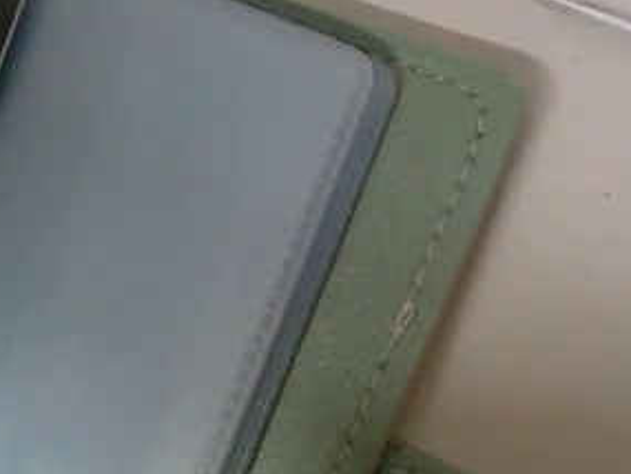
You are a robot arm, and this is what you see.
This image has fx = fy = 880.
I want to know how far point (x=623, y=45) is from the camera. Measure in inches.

3.6 in

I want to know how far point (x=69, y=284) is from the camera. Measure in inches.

4.1 in

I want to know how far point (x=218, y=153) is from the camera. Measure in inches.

3.9 in

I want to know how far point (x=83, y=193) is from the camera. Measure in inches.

4.1 in

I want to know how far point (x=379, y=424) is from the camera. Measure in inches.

3.7 in

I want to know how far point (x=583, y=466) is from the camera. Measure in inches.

3.5 in

